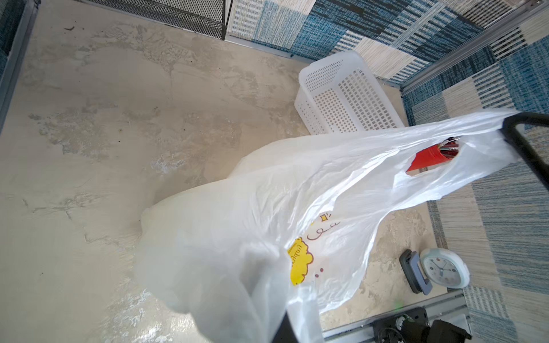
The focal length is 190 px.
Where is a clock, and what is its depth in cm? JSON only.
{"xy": [445, 268], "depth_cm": 57.0}
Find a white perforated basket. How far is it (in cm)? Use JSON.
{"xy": [342, 101], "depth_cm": 65.1}
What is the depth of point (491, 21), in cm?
58.7
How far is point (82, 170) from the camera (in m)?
0.357
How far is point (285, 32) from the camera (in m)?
0.580
